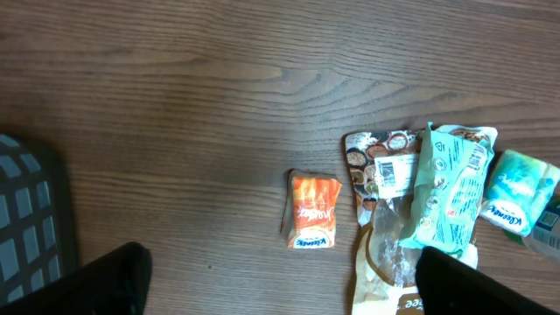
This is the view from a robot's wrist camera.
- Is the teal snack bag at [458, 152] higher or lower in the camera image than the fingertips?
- Higher
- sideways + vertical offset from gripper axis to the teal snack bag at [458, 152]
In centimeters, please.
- 16.5 cm to the right, then 3.9 cm down
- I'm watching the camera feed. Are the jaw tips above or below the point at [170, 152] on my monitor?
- Below
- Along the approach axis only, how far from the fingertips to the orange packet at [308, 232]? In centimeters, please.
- About 14.6 cm
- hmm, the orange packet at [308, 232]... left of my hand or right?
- Right
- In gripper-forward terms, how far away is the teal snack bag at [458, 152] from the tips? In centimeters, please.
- About 16.8 cm
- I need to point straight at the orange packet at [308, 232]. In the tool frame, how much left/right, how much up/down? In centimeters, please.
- 2.7 cm to the right, then 11.4 cm down
